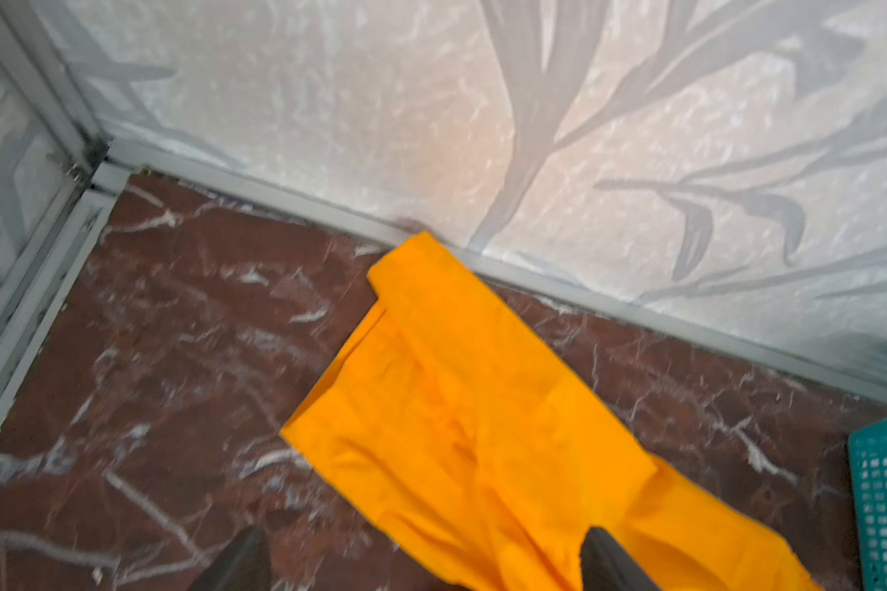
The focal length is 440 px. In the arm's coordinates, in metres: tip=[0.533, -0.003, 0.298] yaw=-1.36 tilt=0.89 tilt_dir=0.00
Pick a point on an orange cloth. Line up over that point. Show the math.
Orange cloth: pixel (448, 423)
Spot straight below the gripper: (336, 516)
Offset right in the picture ≈ 0.091 m
Offset up in the picture ≈ 0.070 m
Picture right, in the arm's axes = (cos(yaw), sin(yaw)) = (cos(-1.36), sin(-1.36)) = (0.209, -0.978)
Picture up, in the arm's axes = (-sin(yaw), cos(yaw)) = (0.978, 0.209)
Move = offset right × picture right + offset up × picture up = 0.091 × (0.209, -0.978) + 0.070 × (0.978, 0.209) = (0.087, -0.074) m
Goal = tip + move = (0.533, -0.003) + (0.087, -0.074) = (0.620, -0.077) m
Length of the move = √(0.087² + (-0.074)²) = 0.114 m
Lined up before moving (within 0.02 m)? 0.114 ≥ 0.02, so no
